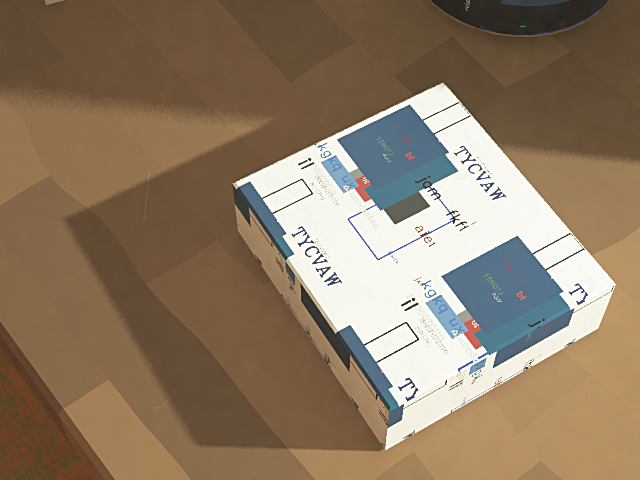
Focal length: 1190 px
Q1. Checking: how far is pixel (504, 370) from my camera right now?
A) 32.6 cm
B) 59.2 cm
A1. A

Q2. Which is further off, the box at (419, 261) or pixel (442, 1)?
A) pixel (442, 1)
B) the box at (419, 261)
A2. A

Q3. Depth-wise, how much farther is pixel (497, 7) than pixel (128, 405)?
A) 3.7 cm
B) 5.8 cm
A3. B

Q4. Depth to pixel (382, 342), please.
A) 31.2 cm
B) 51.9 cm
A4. A

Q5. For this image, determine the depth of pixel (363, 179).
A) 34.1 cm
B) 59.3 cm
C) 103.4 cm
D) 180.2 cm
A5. A

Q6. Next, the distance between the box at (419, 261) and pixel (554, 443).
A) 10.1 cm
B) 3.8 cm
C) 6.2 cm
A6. C

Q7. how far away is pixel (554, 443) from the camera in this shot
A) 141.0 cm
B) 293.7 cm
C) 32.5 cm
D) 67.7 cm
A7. C

